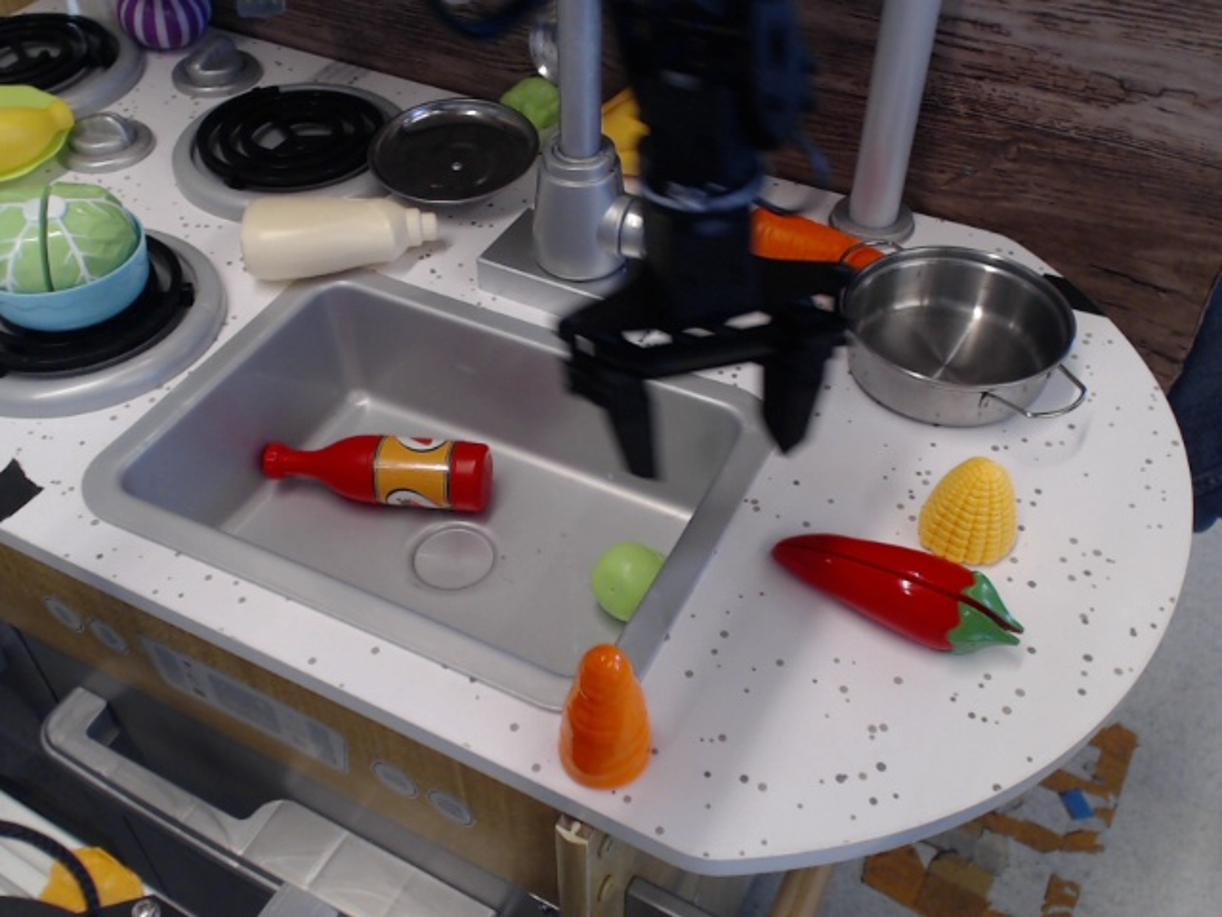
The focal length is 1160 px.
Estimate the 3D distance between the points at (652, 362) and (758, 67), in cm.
11.1
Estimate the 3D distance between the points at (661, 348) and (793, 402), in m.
0.050
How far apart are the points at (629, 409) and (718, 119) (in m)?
0.105
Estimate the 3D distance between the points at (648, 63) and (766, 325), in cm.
10.0
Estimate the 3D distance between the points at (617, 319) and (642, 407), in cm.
3.2
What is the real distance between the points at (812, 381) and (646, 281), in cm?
6.6
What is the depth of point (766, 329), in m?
0.395
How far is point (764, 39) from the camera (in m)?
0.305
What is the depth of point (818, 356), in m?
0.389
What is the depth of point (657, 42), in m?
0.341
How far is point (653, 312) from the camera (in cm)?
37.7
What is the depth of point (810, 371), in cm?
39.3
